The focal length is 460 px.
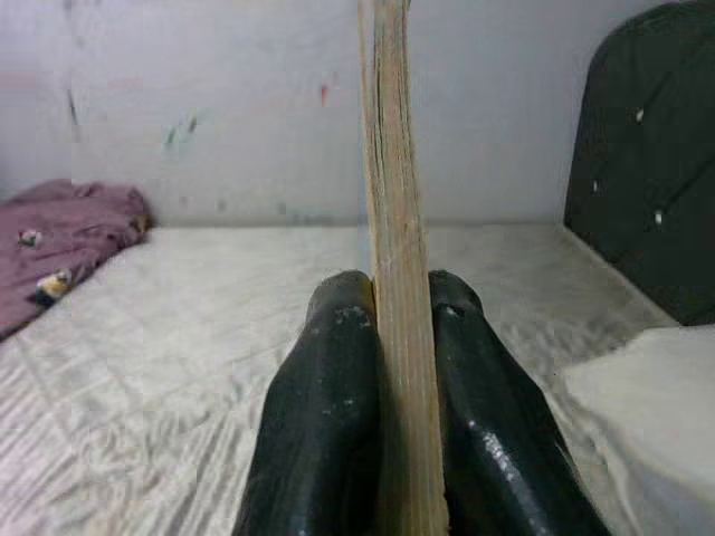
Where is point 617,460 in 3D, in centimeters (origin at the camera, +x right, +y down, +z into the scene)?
(29.1, 21.8, 50.7)

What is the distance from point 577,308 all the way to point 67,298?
3.509 feet

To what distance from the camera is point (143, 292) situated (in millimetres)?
998

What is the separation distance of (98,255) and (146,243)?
144 mm

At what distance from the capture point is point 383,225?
0.262 ft

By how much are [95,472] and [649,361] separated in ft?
2.295

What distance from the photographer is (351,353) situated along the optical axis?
0.064m

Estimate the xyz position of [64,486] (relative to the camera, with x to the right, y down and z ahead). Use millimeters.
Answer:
(-361, 267, 550)

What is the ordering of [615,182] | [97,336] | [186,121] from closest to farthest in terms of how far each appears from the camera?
[97,336] < [615,182] < [186,121]

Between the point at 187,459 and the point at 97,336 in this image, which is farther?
the point at 97,336

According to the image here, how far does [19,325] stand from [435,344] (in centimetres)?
106.2

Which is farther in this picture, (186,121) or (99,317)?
(186,121)

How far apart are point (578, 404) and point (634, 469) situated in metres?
0.114

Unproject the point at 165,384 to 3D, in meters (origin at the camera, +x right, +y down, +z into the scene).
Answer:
(-0.308, 0.186, 0.716)

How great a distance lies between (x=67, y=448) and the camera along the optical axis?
60.3 centimetres

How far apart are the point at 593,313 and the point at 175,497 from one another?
0.771 m

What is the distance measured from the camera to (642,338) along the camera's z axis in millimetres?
590

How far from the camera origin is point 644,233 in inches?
36.25

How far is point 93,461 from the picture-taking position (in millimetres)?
582

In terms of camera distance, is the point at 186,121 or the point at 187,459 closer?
the point at 187,459

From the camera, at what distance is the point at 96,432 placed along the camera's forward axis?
62.6cm

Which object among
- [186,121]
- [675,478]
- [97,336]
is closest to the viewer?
[675,478]

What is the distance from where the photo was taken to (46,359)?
0.789 m
